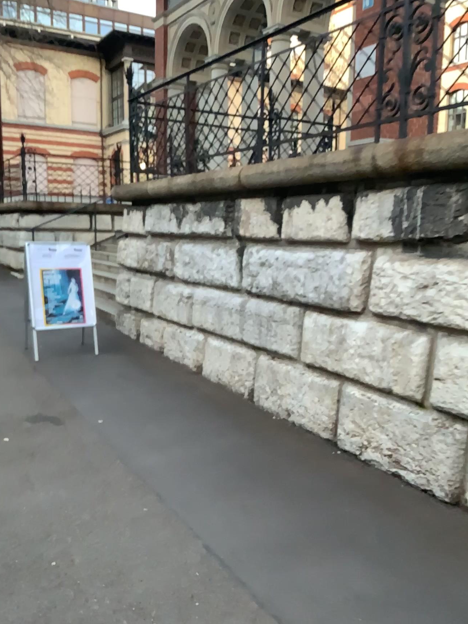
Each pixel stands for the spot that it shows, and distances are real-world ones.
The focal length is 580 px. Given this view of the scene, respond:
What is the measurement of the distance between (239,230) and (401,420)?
2224 mm

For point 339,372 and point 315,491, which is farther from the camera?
point 339,372

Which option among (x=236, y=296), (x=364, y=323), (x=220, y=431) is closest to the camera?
(x=364, y=323)

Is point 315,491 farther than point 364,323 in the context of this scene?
No

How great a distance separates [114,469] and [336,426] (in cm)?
148

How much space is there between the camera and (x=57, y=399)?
4.47 meters

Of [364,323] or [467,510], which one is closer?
[467,510]

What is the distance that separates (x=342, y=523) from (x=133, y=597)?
1099 millimetres

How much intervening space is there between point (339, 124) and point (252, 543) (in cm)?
267

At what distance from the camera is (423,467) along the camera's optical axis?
3.20 meters

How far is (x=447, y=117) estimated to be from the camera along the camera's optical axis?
10.2 feet

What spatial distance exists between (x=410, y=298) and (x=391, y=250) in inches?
13.4

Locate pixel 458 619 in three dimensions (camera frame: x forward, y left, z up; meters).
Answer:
(2.19, -0.86, -1.17)

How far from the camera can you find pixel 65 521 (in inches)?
111

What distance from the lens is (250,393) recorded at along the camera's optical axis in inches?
187

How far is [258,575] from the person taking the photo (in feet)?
8.03

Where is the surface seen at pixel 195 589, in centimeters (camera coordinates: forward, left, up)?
(235, 16, -113)

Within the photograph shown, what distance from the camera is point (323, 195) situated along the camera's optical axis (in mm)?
4069

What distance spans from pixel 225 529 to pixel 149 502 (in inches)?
18.6

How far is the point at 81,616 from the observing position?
85.8 inches

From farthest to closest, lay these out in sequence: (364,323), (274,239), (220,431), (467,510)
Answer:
(274,239) → (220,431) → (364,323) → (467,510)

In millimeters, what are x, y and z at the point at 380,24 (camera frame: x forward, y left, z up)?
(3582, -907, 1780)

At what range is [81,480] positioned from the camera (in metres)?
3.27
